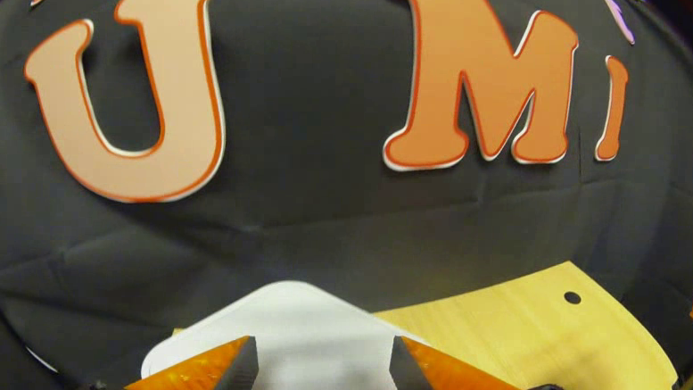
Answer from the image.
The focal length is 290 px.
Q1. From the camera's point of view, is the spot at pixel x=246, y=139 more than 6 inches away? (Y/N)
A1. Y

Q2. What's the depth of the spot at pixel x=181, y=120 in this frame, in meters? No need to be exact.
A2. 0.25 meters

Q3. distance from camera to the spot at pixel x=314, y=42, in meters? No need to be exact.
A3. 0.26 meters

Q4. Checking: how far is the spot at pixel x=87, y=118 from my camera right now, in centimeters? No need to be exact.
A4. 23 centimeters

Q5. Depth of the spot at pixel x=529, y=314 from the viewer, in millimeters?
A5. 543 millimeters

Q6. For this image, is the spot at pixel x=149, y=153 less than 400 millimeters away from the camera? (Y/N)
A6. Y

